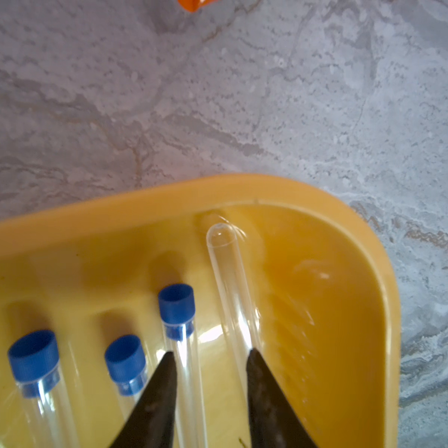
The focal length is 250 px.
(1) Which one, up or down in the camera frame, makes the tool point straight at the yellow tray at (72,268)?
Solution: Up.
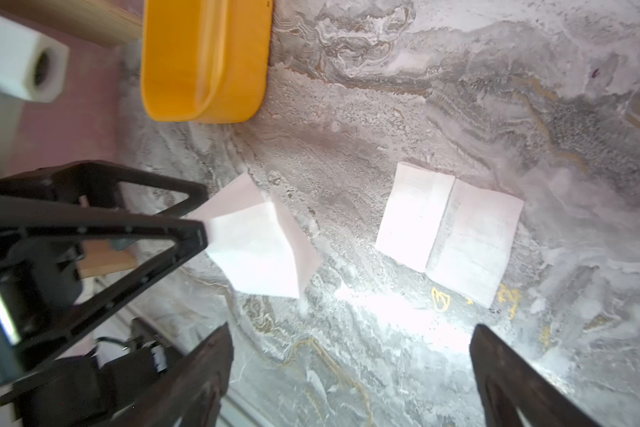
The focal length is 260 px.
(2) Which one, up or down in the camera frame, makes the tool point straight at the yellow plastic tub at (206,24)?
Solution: Up.
